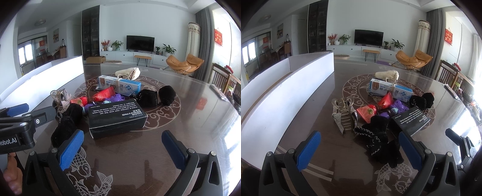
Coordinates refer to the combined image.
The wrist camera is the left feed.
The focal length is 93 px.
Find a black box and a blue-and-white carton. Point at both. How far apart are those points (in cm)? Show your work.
Black box: at (116, 119), depth: about 13.8 cm
Blue-and-white carton: at (120, 86), depth: about 24.4 cm
Offset across the image: about 7.0 cm
Depth offset = 24.4 - 13.8 = 10.6 cm
Straight-line distance = sqrt(offset across the image^2 + depth offset^2) = sqrt(7.0^2 + 10.6^2) = 12.7 cm
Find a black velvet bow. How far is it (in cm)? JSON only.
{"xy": [148, 98], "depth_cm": 20.0}
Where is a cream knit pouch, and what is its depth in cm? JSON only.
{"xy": [129, 73], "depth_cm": 30.9}
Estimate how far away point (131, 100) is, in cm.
17.8
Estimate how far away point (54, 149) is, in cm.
5.8
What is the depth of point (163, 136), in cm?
9.1
